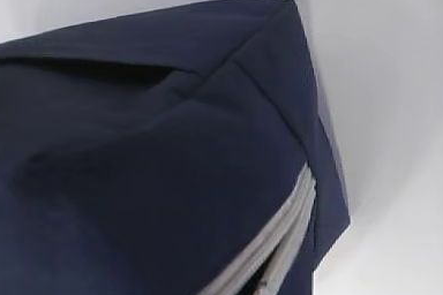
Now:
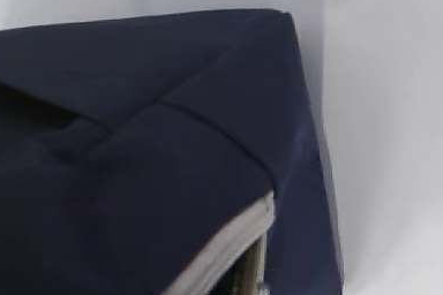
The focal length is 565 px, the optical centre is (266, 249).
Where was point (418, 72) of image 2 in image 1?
[356, 30]
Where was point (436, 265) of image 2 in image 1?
[390, 175]
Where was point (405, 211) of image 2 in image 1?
[361, 138]
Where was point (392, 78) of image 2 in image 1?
[338, 38]
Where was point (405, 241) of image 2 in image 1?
[364, 161]
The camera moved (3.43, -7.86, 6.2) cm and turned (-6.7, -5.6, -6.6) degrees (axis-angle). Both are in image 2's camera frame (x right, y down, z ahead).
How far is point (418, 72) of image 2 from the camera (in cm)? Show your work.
In image 1: (356, 30)
Lens distortion: small
Without the rotation = (356, 30) rotated by (6.7, 5.6, 6.6) degrees = (451, -40)
Parallax in y = -40 - 72 = -112 px
Pixels from centre = -40 - 249 = -289 px
Depth = (focal length · move down - pixels from centre · move ahead) / parallax = (565 · (-7.86) - (-289) · 6.2) / (-112) = (-4440.9 - (-1791.8)) / (-112) = -2649.1 / (-112) = 23.7 cm
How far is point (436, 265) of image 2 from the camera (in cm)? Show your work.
In image 1: (390, 175)
Lens distortion: small
Without the rotation = (390, 175) rotated by (6.7, 5.6, 6.6) degrees = (465, 122)
Parallax in y = 122 - 265 = -143 px
Pixels from centre = 122 - 249 = -127 px
Depth = (focal length · move down - pixels from centre · move ahead) / parallax = (565 · (-7.86) - (-127) · 6.2) / (-143) = (-4440.9 - (-787.4)) / (-143) = -3653.5 / (-143) = 25.5 cm
